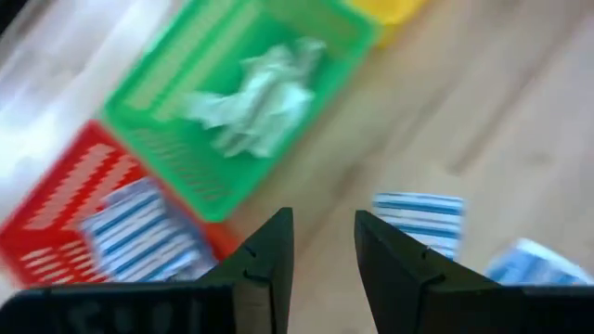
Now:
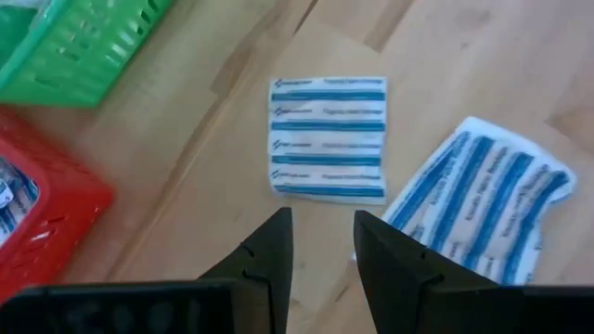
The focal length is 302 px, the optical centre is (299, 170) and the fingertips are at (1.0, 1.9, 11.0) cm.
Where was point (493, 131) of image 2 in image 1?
[541, 250]
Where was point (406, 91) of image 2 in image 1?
[479, 211]
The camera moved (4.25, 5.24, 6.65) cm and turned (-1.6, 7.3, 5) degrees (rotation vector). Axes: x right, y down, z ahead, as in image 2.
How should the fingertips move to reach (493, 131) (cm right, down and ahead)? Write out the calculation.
In image 1: (541, 250)
Lens distortion: small
Corrected for the turn = (541, 250) rotated by (1.6, -7.3, -5) degrees = (487, 217)
Disparity in y = 217 − 131 = 86 px
Pixels from centre = 217 − 170 = 47 px
Depth = (focal length × move down − pixels from centre × move ahead) ÷ disparity = (302 × 5.24 − 47 × 6.65) ÷ 86 = (1582.48 − 312.55) ÷ 86 = 1269.93 ÷ 86 = 14.8 cm
Right of the camera = (x − centre x) × depth ÷ focal length = (493 − 299) × 14.8 ÷ 302 = 9.5 cm
Down from the camera = (y − centre y) × depth ÷ focal length = (131 − 170) × 14.8 ÷ 302 = -1.9 cm
Offset = (right, down, depth) − fingertips = (9.5, -1.9, 14.8) − (1.0, 1.9, 11.0) = (8.5, -3.8, 3.8) cm
Would the fingertips close on that exact spot? no
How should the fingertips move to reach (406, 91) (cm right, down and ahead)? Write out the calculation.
In image 1: (479, 211)
Lens distortion: small
Corrected for the turn = (479, 211) rotated by (1.6, -7.3, -5) degrees = (432, 187)
Disparity in y = 187 − 91 = 96 px
Pixels from centre = 187 − 170 = 17 px
Depth = (focal length × move down − pixels from centre × move ahead) ÷ disparity = (302 × 5.24 − 17 × 6.65) ÷ 96 = (1582.48 − 113.05) ÷ 96 = 1469.43 ÷ 96 = 15.3 cm
Right of the camera = (x − centre x) × depth ÷ focal length = (406 − 299) × 15.3 ÷ 302 = 5.4 cm
Down from the camera = (y − centre y) × depth ÷ focal length = (91 − 170) × 15.3 ÷ 302 = -4.0 cm
Offset = (right, down, depth) − fingertips = (5.4, -4.0, 15.3) − (1.0, 1.9, 11.0) = (4.4, -5.9, 4.3) cm
Would the fingertips close on that exact spot? no
